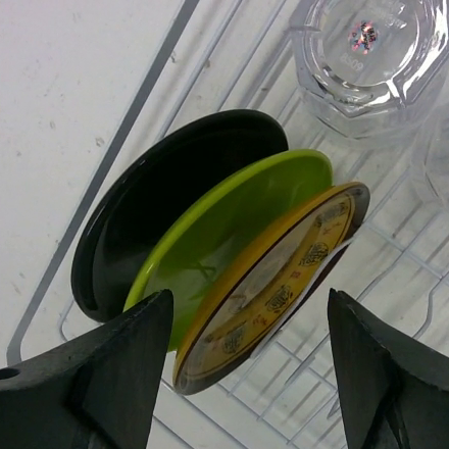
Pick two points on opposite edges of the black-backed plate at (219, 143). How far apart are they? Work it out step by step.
Actual size ≈ 12.4 cm
Opposite edges: (73, 291), (255, 111)
Apparent size = √((255 − 73)² + (291 − 111)²) = 256 px
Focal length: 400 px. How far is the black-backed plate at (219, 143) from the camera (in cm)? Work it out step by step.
Distance = focal length × actual size ÷ apparent size = 400 × 12.4 ÷ 256 = 19.4 cm
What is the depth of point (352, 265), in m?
0.29
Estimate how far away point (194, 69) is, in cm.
28.9
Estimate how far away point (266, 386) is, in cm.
32.5
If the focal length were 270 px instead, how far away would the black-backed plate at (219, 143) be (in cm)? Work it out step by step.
Distance = focal length × actual size ÷ apparent size = 270 × 12.4 ÷ 256 = 13.1 cm
